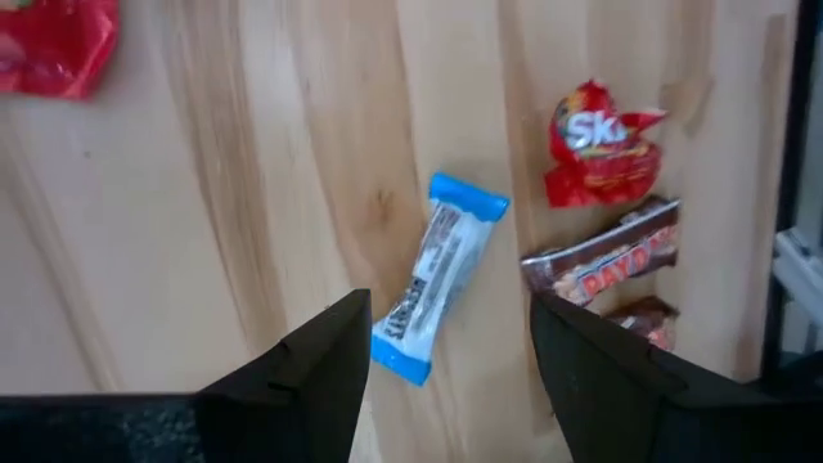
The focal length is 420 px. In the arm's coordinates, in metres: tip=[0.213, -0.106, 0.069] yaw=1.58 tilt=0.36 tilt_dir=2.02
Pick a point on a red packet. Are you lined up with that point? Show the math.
Red packet: pixel (602, 145)
Where the gripper would land: (381, 246)
Error right in the picture ≈ 0.089 m
Error up in the picture ≈ 0.042 m
Picture right, in the arm's axes = (cos(yaw), sin(yaw)) = (cos(1.58), sin(1.58)) = (-0.009, 1.000)
Picture up, in the arm's axes = (-sin(yaw), cos(yaw)) = (-1.000, -0.009)
Move = error right · picture right + error up · picture up = 0.089 · (-0.009, 1.000) + 0.042 · (-1.000, -0.009) = (-0.043, 0.089) m
New position = tip + move = (0.213, -0.106) + (-0.043, 0.089) = (0.170, -0.017) m
Distance to move = √((-0.043)² + 0.089²) = 0.099 m
Lined up (within 0.02 m)? 0.099 ≥ 0.02, so no
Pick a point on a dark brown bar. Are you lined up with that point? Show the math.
Dark brown bar: pixel (601, 263)
Where the gripper would land: (381, 246)
Error right in the picture ≈ 0.105 m
Error up in the picture ≈ -0.014 m
Picture right, in the arm's axes = (cos(yaw), sin(yaw)) = (cos(1.58), sin(1.58)) = (-0.009, 1.000)
Picture up, in the arm's axes = (-sin(yaw), cos(yaw)) = (-1.000, -0.009)
Move = error right · picture right + error up · picture up = 0.105 · (-0.009, 1.000) + (-0.014) · (-1.000, -0.009) = (0.013, 0.105) m
New position = tip + move = (0.213, -0.106) + (0.013, 0.105) = (0.226, -0.001) m
Distance to move = √(0.013² + 0.105²) = 0.106 m
Lined up (within 0.02 m)? 0.106 ≥ 0.02, so no
